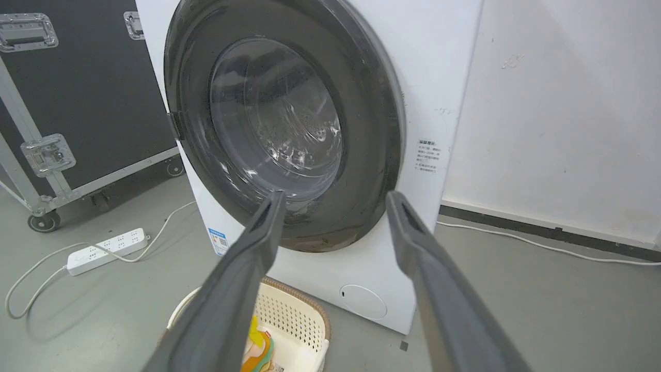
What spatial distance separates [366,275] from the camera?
0.53m

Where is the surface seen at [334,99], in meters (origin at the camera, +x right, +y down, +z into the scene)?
(0.007, -0.116, 0.355)

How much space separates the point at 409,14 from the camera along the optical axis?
0.29m

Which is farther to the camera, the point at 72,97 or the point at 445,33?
the point at 72,97

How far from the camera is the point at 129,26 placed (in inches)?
38.14

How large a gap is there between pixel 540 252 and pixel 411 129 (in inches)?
31.26

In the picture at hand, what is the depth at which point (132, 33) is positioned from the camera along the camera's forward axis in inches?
38.82

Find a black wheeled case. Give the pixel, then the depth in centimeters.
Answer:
(77,93), 87.5 centimeters

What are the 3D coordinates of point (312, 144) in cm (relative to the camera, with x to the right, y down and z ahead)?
(-3.3, -7.4, 48.6)

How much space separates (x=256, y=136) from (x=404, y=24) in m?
0.37

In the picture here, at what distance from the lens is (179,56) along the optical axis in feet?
1.48

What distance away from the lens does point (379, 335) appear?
1.995ft

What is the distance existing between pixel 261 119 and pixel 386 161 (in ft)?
1.00

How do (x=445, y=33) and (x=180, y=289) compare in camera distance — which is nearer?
(x=445, y=33)

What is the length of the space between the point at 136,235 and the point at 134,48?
0.76 metres

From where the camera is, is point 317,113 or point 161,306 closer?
point 317,113

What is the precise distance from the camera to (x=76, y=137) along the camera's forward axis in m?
0.90

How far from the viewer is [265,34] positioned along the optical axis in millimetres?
364
